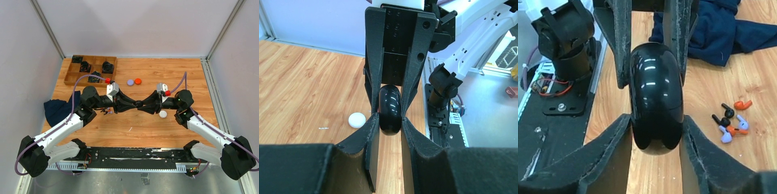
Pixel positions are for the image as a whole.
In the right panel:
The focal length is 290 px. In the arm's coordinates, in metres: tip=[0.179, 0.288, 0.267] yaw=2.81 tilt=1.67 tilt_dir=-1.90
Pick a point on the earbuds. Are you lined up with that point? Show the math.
Earbuds: pixel (730, 113)
Spot straight below the gripper: (655, 121)
Error right in the image ≈ 0.103 m
Error up in the image ≈ 0.210 m
Image right, in the arm's axes = (cos(yaw), sin(yaw)) = (cos(2.81), sin(2.81)) = (-0.946, 0.326)
Image up, in the arm's axes = (-sin(yaw), cos(yaw)) = (-0.326, -0.946)
Move = error right * image right + error up * image up = 0.103 * (-0.946, 0.326) + 0.210 * (-0.326, -0.946) = (-0.166, -0.165) m
Goal = tip + move = (0.179, 0.288) + (-0.166, -0.165) = (0.013, 0.123) m
Length of the move = sqrt((-0.166)^2 + (-0.165)^2) = 0.234 m
Lined up (within 0.02 m)? 0.234 >= 0.02, so no
